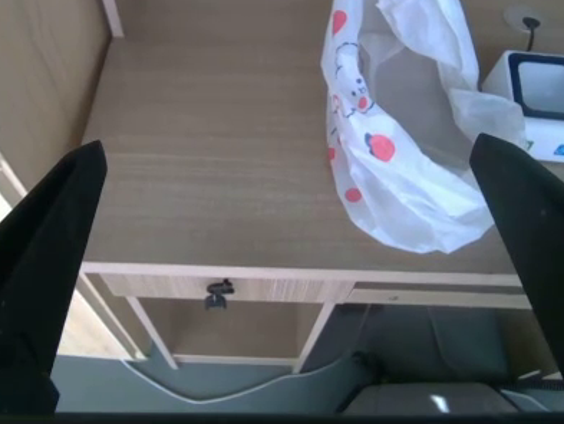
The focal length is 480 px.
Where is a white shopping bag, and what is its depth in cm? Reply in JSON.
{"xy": [391, 173], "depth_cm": 42.9}
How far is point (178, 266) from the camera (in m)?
0.469
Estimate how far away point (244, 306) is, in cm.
104.5
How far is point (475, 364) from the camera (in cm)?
109.2
